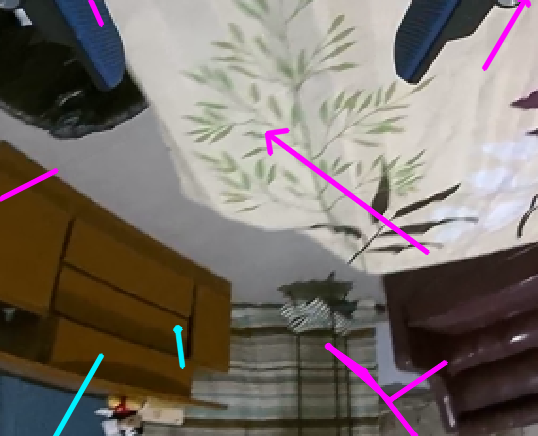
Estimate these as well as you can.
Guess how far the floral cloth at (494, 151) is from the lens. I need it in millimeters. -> 299 mm
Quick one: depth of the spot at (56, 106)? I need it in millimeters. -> 411 mm
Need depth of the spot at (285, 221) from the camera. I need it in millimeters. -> 397 mm
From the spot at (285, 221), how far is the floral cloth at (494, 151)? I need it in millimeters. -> 209 mm
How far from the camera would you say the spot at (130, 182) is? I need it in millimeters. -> 1341 mm
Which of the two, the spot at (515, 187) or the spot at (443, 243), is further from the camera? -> the spot at (443, 243)
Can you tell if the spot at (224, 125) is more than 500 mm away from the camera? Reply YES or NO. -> NO
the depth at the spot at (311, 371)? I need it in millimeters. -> 2097 mm
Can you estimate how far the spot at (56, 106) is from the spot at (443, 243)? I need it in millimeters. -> 505 mm
